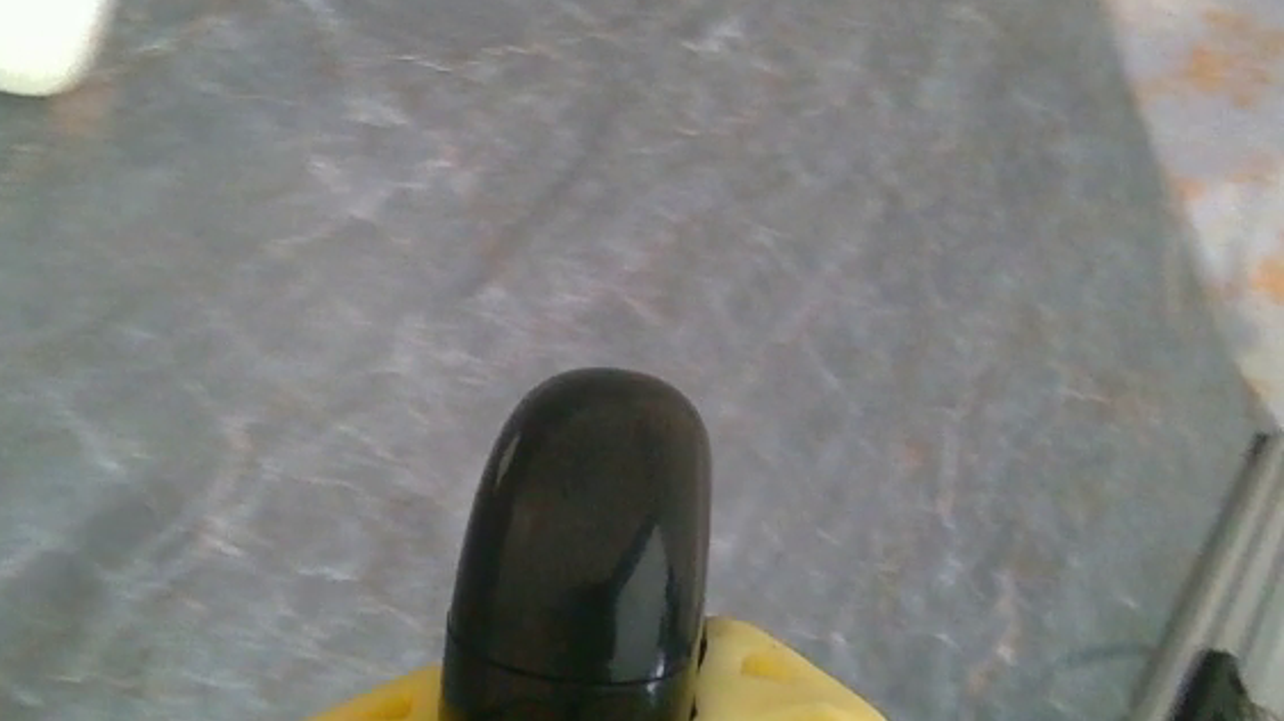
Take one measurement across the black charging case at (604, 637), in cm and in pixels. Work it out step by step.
Physical span ≈ 2.0 cm
Endpoints: (447, 616), (698, 650)
Apparent span = √((698 - 447)² + (650 - 616)²) = 253 px
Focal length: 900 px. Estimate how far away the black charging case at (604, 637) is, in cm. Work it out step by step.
Distance = focal length · physical span / apparent span = 900 · 2.0 / 253 = 7.1 cm
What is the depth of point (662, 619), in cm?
6.7
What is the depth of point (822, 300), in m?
0.312
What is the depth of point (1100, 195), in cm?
47.1
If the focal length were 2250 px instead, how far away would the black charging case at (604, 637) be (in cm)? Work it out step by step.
Distance = focal length · physical span / apparent span = 2250 · 2.0 / 253 = 17.8 cm
